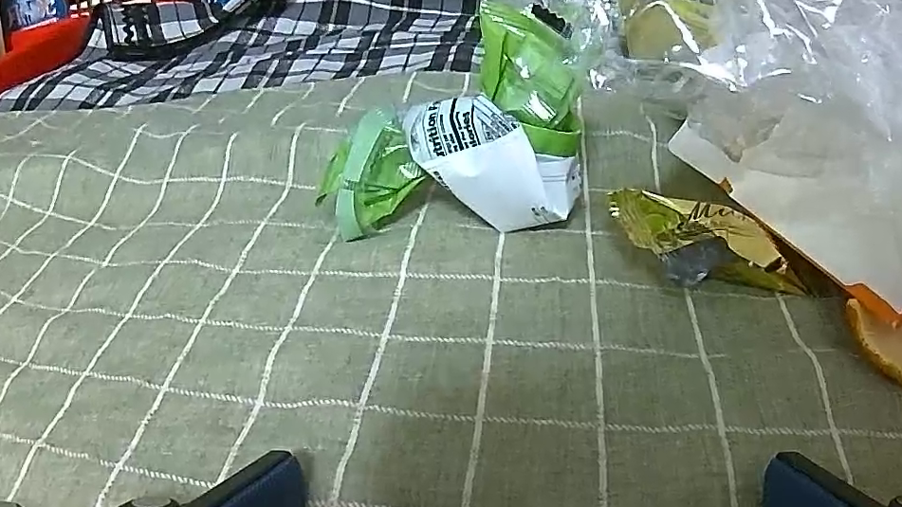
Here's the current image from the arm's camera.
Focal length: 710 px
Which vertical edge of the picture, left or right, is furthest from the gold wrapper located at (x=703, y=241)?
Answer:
Left
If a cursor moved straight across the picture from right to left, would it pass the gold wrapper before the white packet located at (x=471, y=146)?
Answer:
Yes
